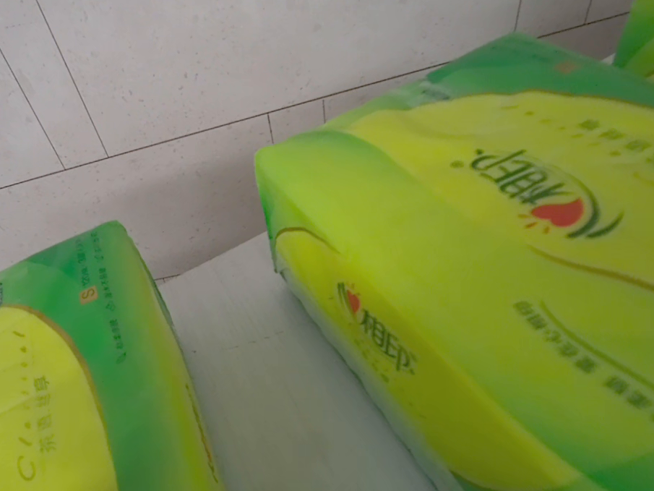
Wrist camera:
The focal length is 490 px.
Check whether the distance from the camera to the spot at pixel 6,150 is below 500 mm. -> yes
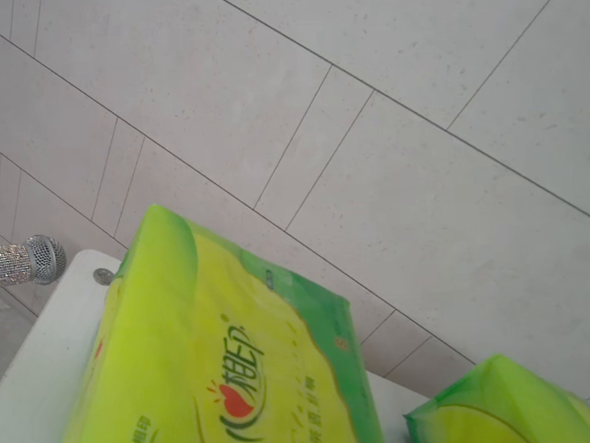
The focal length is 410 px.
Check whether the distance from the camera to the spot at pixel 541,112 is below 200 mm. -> no
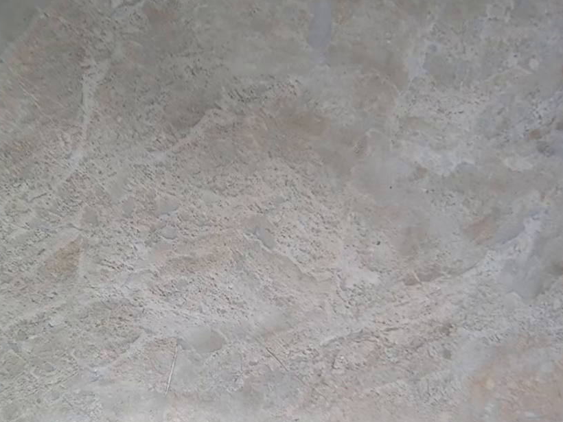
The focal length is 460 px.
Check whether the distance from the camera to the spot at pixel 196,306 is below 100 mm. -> no
